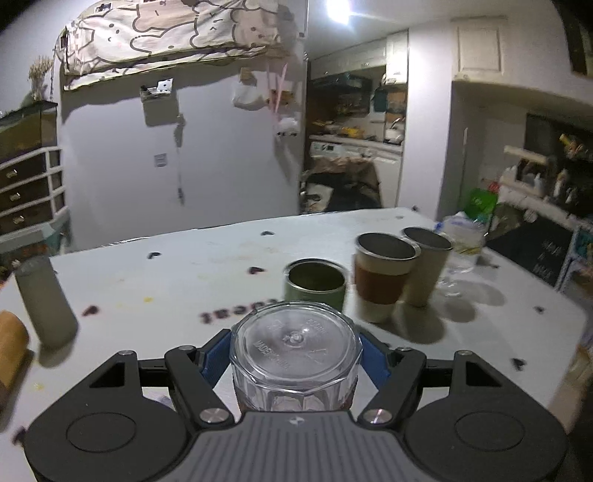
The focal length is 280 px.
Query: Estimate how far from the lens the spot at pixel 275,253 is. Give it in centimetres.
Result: Maybe 52.2 cm.
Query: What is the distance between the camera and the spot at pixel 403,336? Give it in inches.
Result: I'd say 13.0 in.
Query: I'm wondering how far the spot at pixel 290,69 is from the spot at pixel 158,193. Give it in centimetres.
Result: I get 79.7 cm.
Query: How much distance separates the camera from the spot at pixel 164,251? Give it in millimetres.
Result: I'd say 516 mm.
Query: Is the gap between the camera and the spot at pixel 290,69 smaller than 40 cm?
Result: no
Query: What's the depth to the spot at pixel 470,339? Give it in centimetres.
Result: It's 31.7 cm away.
